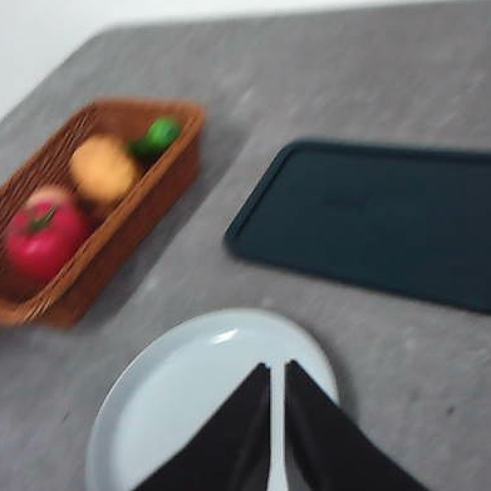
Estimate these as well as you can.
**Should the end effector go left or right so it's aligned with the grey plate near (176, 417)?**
Going by the photo, left.

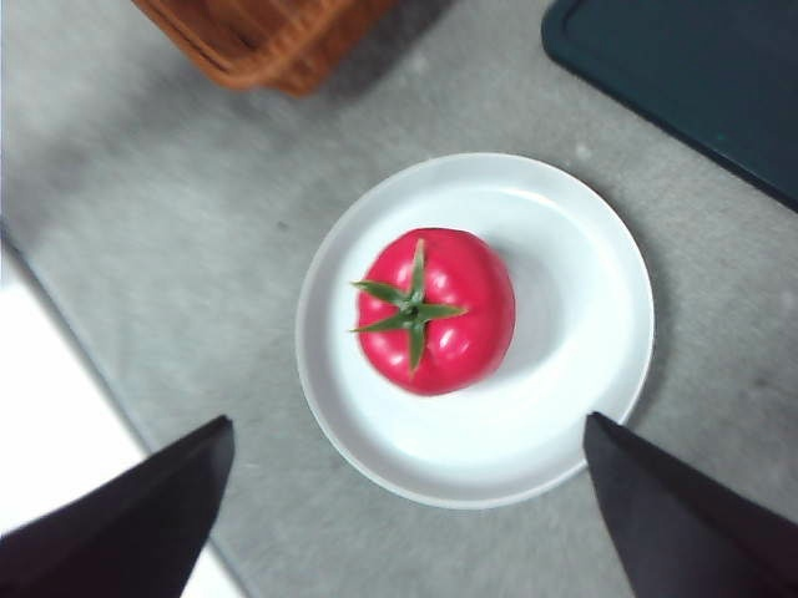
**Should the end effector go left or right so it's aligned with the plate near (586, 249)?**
Going by the photo, right.

